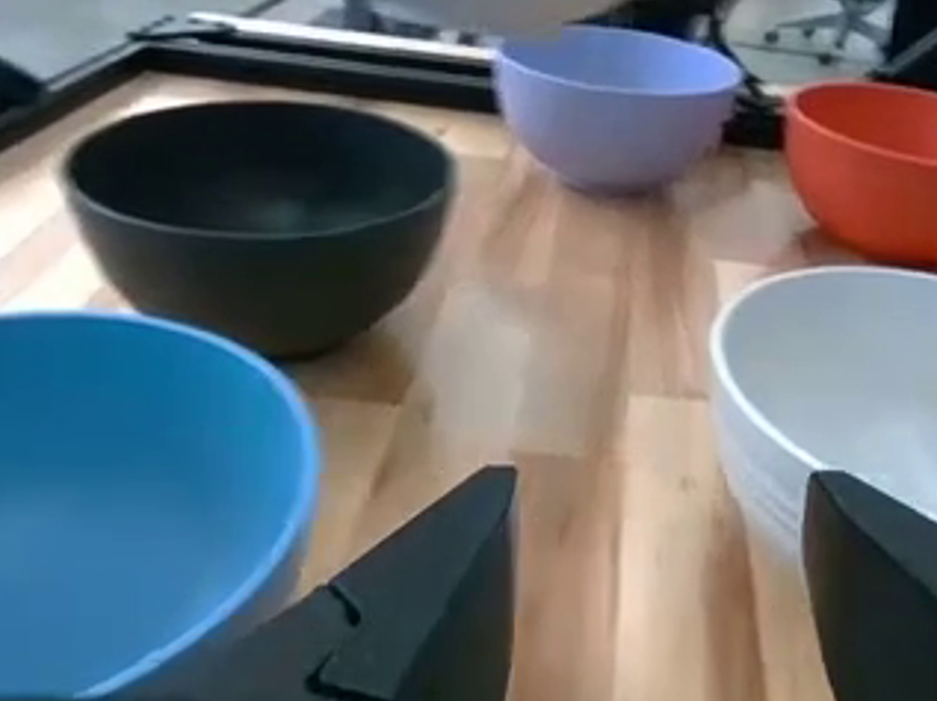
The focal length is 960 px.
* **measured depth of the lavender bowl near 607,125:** 522 millimeters.
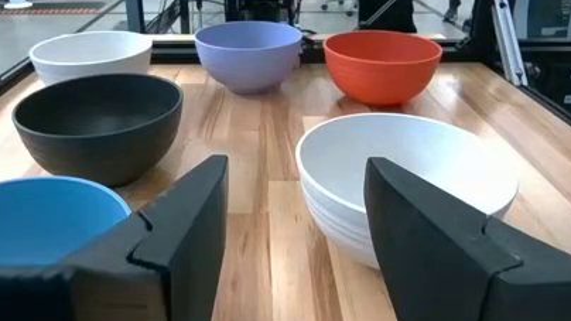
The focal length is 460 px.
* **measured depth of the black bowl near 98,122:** 468 millimeters.
